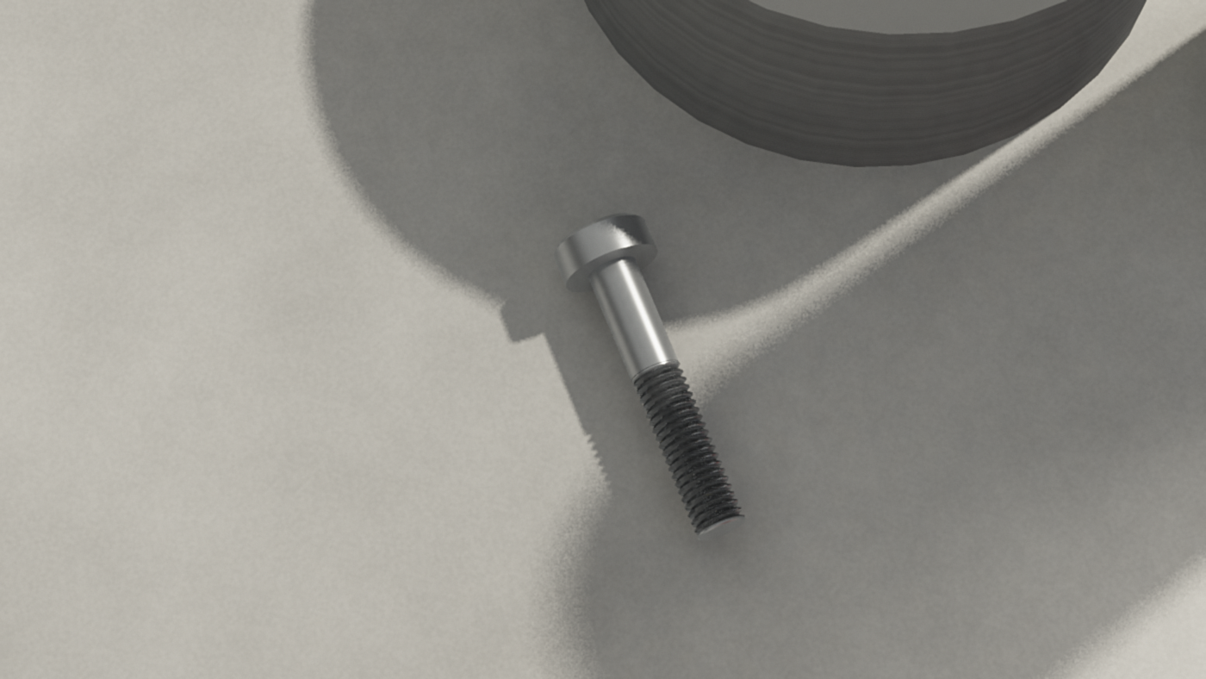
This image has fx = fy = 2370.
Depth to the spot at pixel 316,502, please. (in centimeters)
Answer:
Looks like 35.9 centimetres.
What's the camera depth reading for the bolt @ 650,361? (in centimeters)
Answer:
It's 35.4 centimetres away.
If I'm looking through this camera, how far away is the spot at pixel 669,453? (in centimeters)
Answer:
Maybe 35.2 centimetres.
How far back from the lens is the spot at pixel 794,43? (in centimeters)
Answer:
33.9 centimetres, roughly.
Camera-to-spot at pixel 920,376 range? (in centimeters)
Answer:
About 36.5 centimetres.
